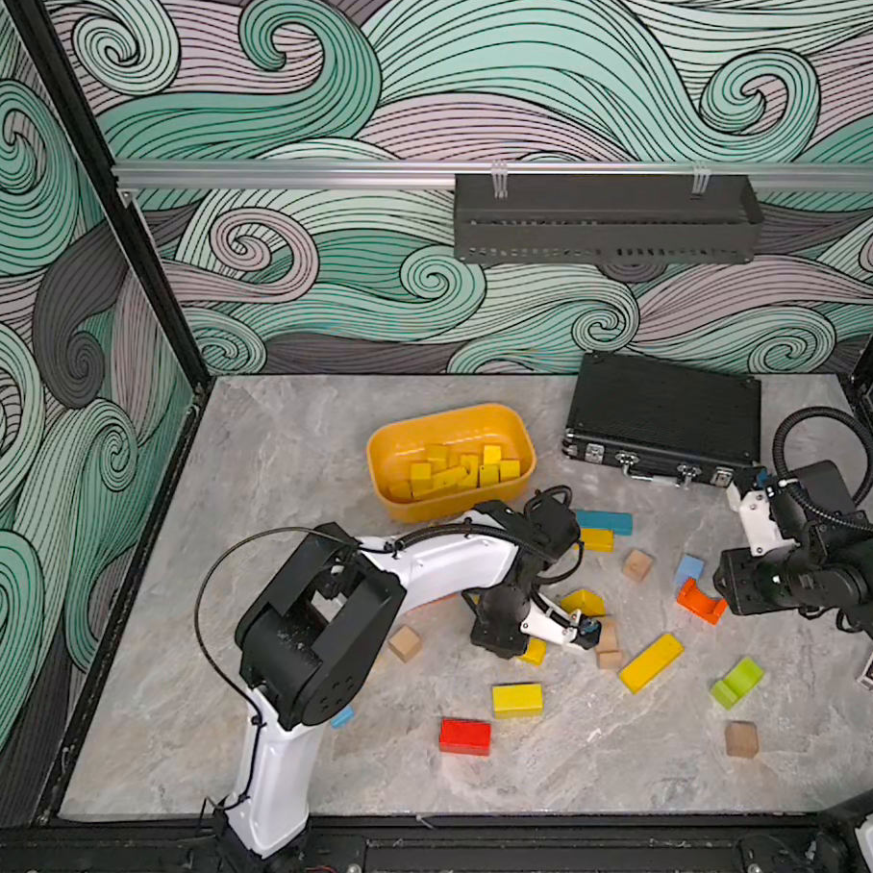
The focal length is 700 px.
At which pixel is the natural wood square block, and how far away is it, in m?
(636, 564), 0.973 m
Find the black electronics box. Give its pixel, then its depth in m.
(618, 403), 1.153 m
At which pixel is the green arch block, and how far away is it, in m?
(735, 686), 0.867 m
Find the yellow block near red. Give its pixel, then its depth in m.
(507, 701), 0.848 m
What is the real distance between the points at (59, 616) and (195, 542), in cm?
19.2
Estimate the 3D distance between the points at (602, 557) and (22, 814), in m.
0.779
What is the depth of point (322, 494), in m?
1.081
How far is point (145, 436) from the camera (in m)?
1.111
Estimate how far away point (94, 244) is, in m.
0.974
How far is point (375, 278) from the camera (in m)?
1.128
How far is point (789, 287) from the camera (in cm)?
114.1
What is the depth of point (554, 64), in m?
0.870
